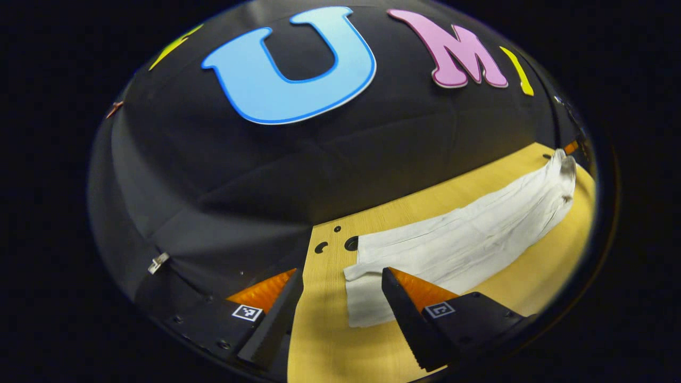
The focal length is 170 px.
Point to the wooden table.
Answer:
[330,340]

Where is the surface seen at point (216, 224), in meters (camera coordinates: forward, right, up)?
(0.408, -0.376, -0.101)

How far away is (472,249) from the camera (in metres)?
0.23

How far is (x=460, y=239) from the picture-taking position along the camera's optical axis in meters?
0.27

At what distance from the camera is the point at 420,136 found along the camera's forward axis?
0.35 meters

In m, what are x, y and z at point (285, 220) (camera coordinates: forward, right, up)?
(0.497, -0.168, -0.088)

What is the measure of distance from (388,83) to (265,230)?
1.803 ft

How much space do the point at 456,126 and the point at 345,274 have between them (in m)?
0.47

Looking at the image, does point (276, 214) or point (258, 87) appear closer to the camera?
point (258, 87)

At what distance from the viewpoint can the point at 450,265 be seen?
0.751 ft

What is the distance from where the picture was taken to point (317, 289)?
0.30 m

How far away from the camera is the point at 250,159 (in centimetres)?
35.3

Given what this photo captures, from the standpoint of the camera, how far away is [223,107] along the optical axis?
26.1cm

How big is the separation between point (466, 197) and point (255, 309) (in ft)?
1.66

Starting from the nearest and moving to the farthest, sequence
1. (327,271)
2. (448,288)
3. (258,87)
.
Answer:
1. (448,288)
2. (258,87)
3. (327,271)

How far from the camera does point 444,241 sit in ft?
0.93

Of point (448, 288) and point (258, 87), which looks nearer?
point (448, 288)

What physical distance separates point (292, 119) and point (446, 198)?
443mm
